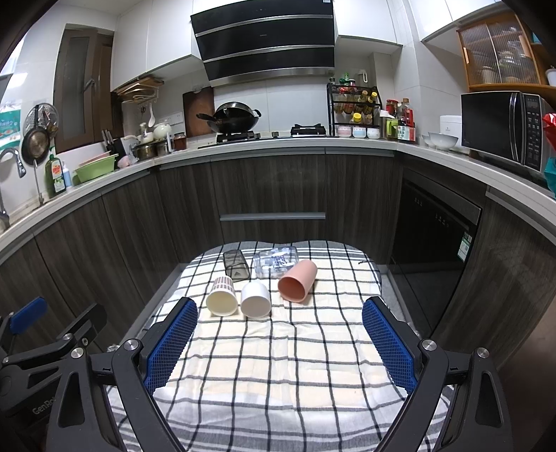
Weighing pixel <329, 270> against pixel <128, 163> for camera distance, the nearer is pixel <329, 270>.
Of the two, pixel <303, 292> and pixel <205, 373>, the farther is pixel <303, 292>.
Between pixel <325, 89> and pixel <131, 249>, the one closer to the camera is pixel <131, 249>.
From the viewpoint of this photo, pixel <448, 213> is 57.0 cm away.
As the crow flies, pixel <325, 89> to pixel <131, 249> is 161.8 cm.
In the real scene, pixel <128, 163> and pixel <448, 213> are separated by 182.4 cm, point to point.
